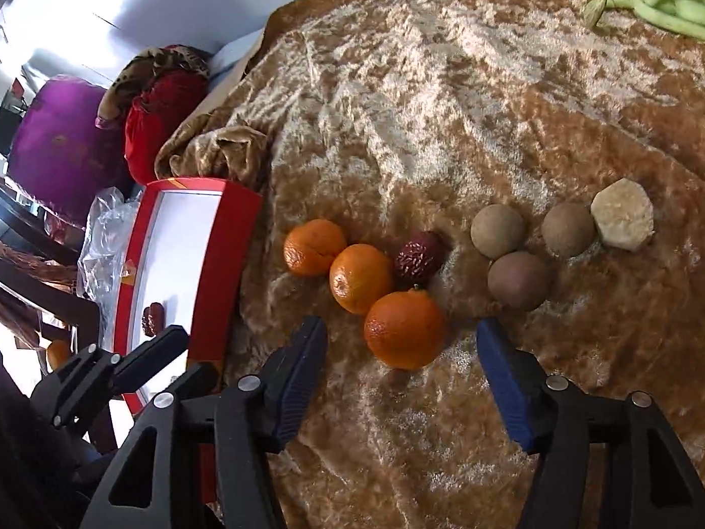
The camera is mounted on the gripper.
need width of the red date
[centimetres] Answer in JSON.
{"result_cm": 1.9}
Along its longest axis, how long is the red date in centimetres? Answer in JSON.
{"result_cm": 2.7}
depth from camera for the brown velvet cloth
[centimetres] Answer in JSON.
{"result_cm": 15.3}
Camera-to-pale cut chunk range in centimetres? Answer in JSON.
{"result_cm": 9.5}
